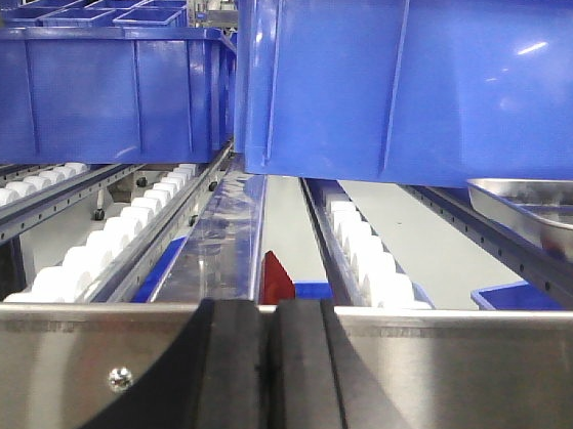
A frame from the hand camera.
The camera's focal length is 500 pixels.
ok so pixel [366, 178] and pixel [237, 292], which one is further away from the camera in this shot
pixel [366, 178]
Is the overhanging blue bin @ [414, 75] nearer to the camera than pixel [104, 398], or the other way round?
pixel [104, 398]
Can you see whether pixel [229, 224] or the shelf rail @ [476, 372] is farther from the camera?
pixel [229, 224]
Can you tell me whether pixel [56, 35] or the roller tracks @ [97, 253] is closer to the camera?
the roller tracks @ [97, 253]
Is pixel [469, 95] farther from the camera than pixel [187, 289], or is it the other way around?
pixel [469, 95]
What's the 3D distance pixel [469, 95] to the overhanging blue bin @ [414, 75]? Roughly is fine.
5 centimeters
